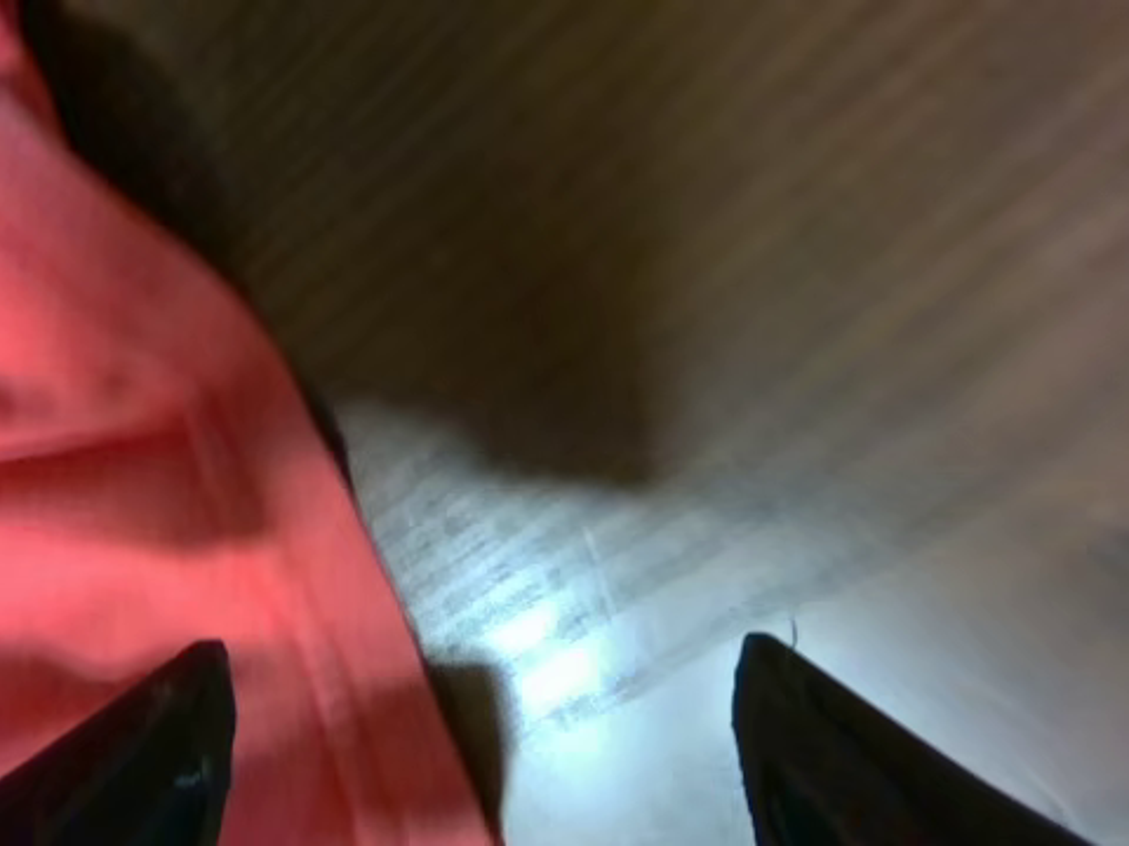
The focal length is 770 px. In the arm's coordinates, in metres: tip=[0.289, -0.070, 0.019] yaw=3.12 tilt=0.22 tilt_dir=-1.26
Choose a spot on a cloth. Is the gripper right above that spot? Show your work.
Cloth: at (43, 504)
Spot straight below the gripper: (491, 594)
Offset right in the image ≈ -0.067 m
Offset up in the image ≈ 0.018 m
Image right, in the arm's axes = (cos(yaw), sin(yaw)) = (cos(3.12), sin(3.12)) = (-1.000, 0.022)
Image up, in the arm's axes = (-sin(yaw), cos(yaw)) = (-0.022, -1.000)
Move = offset right × image right + offset up × image up = -0.067 × (-1.000, 0.022) + 0.018 × (-0.022, -1.000) = (0.067, -0.019) m
Target = tip + move = (0.289, -0.070) + (0.067, -0.019) = (0.356, -0.089) m
Length of the move = √(0.067² + (-0.019)²) = 0.070 m
Lined up (within 0.02 m)? 0.070 ≥ 0.02, so no
